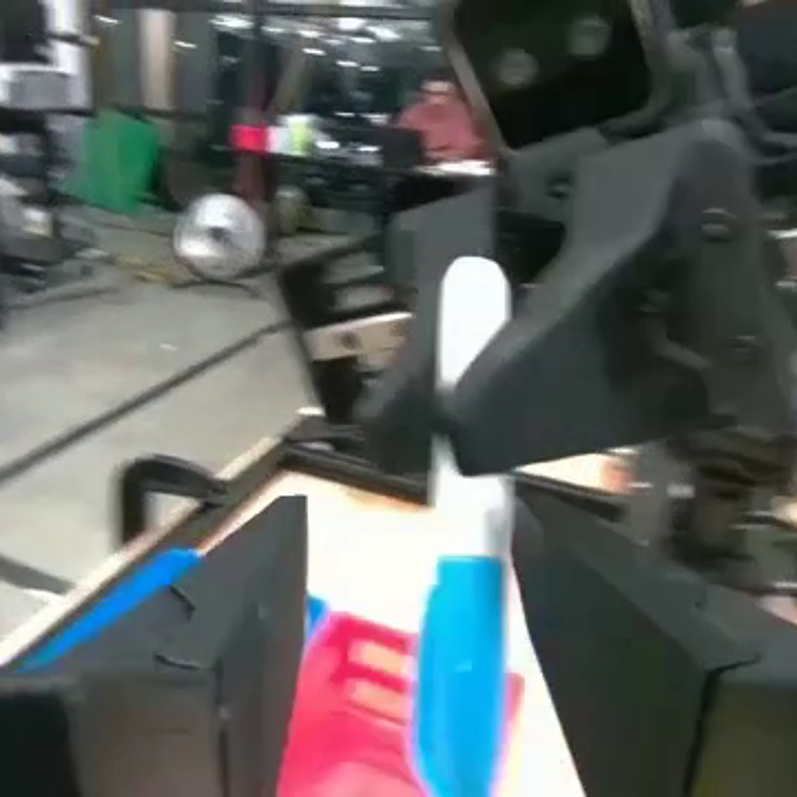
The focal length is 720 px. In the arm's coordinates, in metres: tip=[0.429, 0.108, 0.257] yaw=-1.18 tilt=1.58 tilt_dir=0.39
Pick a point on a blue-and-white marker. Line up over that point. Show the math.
Blue-and-white marker: at (463, 598)
Spot straight below the gripper: (417, 546)
Error right in the image ≈ 0.007 m
Error up in the image ≈ -0.005 m
Image right, in the arm's axes = (cos(yaw), sin(yaw)) = (cos(-1.18), sin(-1.18)) = (0.381, -0.925)
Image up, in the arm's axes = (-sin(yaw), cos(yaw)) = (0.925, 0.381)
Move = error right × image right + error up × image up = 0.007 × (0.381, -0.925) + (-0.005) × (0.925, 0.381) = (-0.002, -0.008) m
Goal = tip + move = (0.429, 0.108) + (-0.002, -0.008) = (0.427, 0.100) m
Distance to move = √((-0.002)² + (-0.008)²) = 0.008 m
Lined up already (within 0.02 m)? 0.008 < 0.02, so yes
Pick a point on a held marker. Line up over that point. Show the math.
Held marker: at (466, 643)
Spot straight below the gripper: (417, 546)
Error right in the image ≈ 0.007 m
Error up in the image ≈ -0.007 m
Image right, in the arm's axes = (cos(yaw), sin(yaw)) = (cos(-1.18), sin(-1.18)) = (0.381, -0.925)
Image up, in the arm's axes = (-sin(yaw), cos(yaw)) = (0.925, 0.381)
Move = error right × image right + error up × image up = 0.007 × (0.381, -0.925) + (-0.007) × (0.925, 0.381) = (-0.004, -0.009) m
Goal = tip + move = (0.429, 0.108) + (-0.004, -0.009) = (0.425, 0.099) m
Distance to move = √((-0.004)² + (-0.009)²) = 0.010 m
Lined up already (within 0.02 m)? 0.010 < 0.02, so yes
